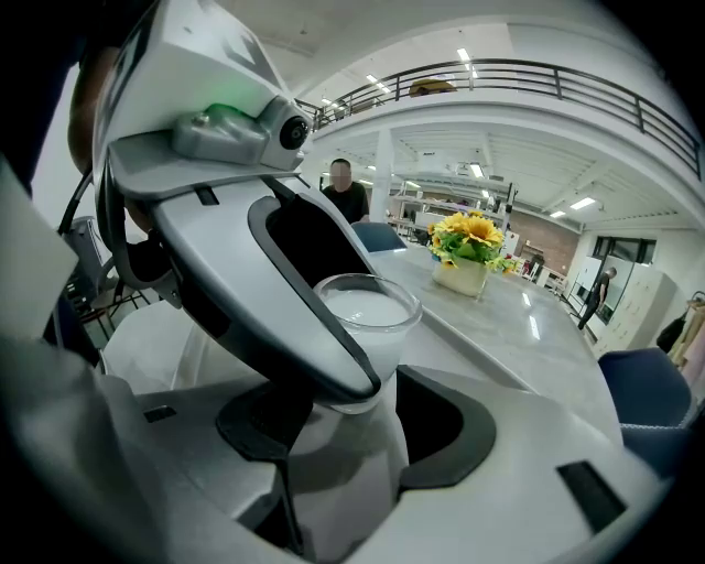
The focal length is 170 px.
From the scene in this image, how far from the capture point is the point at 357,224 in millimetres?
693

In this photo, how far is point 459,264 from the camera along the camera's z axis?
0.309m

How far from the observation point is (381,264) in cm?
46.1

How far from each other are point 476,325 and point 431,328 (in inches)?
4.51

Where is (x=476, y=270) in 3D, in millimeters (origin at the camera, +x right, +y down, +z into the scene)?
(259, -28, 301)

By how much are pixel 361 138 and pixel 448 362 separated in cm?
414.4

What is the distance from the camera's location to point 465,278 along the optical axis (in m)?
0.315

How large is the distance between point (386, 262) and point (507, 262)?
1.009ft

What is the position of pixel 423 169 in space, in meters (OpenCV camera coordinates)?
(1.093, -1.776, 2.154)

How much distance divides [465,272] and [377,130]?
3.493m

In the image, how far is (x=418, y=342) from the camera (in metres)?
0.167

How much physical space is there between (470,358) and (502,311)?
243mm

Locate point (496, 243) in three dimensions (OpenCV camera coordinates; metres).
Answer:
(0.276, -0.077, 0.257)

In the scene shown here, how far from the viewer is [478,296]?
1.077ft

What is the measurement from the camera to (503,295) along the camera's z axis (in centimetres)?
35.6

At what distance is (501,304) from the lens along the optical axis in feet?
1.000

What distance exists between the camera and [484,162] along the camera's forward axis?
270.3 centimetres
